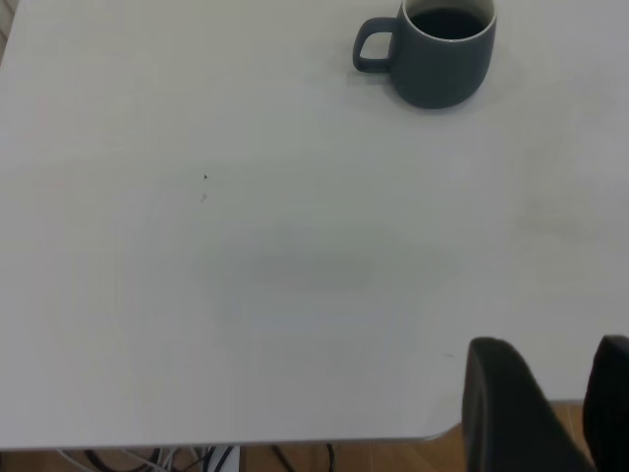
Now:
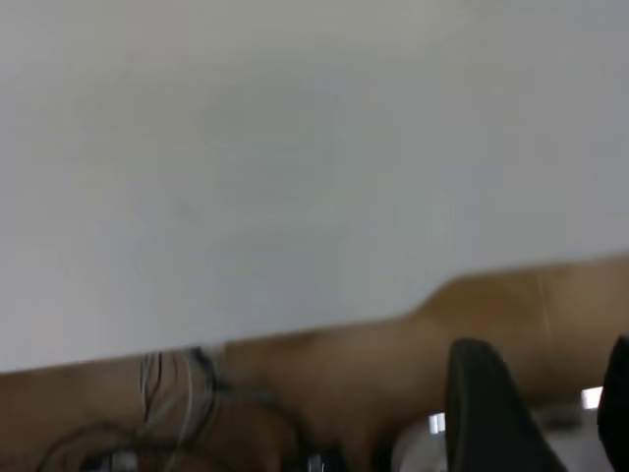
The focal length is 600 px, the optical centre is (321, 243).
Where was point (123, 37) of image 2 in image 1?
[194, 151]
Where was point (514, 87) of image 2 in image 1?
[548, 221]
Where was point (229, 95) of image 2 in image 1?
[281, 206]
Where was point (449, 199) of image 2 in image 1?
[483, 318]
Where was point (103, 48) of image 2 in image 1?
[175, 158]
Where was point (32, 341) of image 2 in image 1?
[55, 418]
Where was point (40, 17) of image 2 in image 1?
[125, 128]
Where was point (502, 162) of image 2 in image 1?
[537, 289]
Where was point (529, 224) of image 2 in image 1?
[564, 352]
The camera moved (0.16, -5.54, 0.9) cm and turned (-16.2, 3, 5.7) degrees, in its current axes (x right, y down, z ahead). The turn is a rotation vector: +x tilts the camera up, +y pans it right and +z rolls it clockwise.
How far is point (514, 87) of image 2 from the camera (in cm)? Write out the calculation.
Match in image 1: (548, 221)
Lens distortion: small
Corrected for the turn = (548, 221) rotated by (16.2, -3, -5.7) degrees = (512, 24)
Disparity in y = 24 - 87 = -63 px
Pixels from centre = 24 - 243 = -219 px
Depth = (focal length * move down - pixels from centre * move ahead) / disparity = (600 * (-5.54) - (-219) * 0.9) / (-63) = (-3324 - (-197.1)) / (-63) = -3126.9 / (-63) = 49.6 cm
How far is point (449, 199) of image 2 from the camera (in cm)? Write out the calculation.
Match in image 1: (483, 318)
Lens distortion: small
Corrected for the turn = (483, 318) rotated by (16.2, -3, -5.7) degrees = (449, 133)
Disparity in y = 133 - 199 = -66 px
Pixels from centre = 133 - 243 = -110 px
Depth = (focal length * move down - pixels from centre * move ahead) / disparity = (600 * (-5.54) - (-110) * 0.9) / (-66) = (-3324 - (-99)) / (-66) = -3225 / (-66) = 48.9 cm
